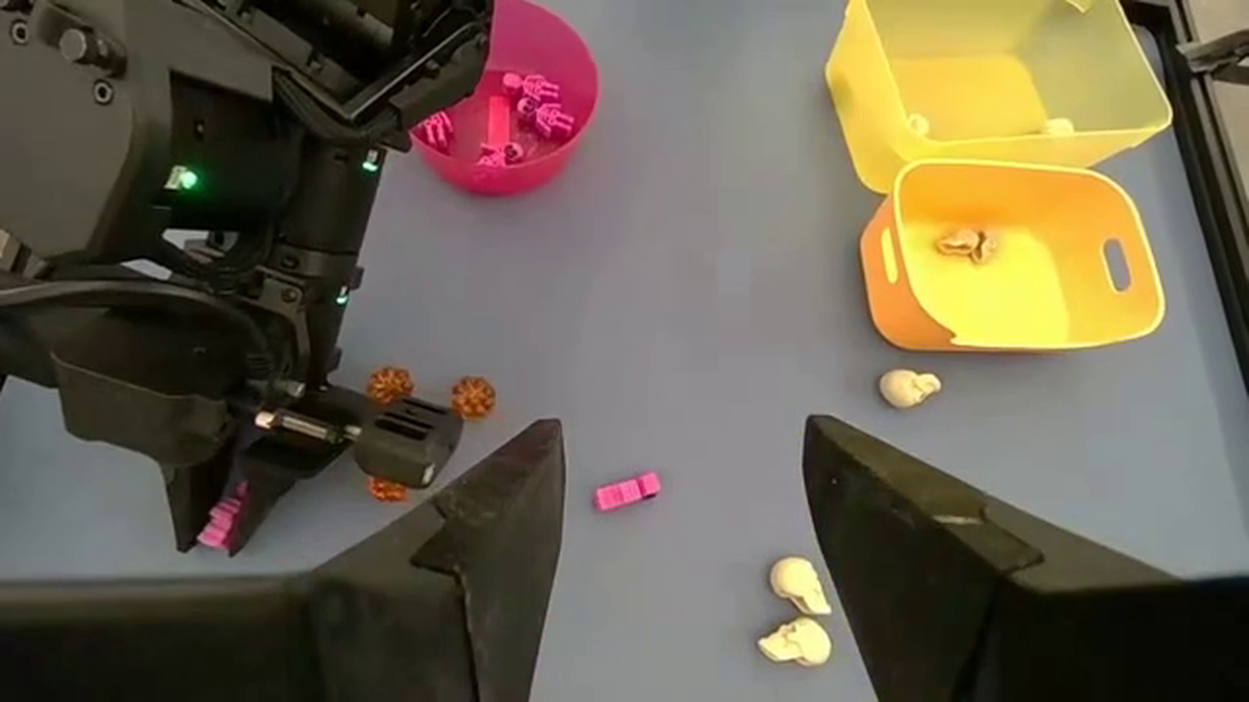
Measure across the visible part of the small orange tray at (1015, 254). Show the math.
Real span ≈ 16.1 cm
Edge pixels: (865, 255), (1152, 255)
Span in the image = 1152 − 865 = 287 px
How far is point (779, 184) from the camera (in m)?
0.407
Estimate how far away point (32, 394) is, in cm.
30.4
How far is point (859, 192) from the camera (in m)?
0.414
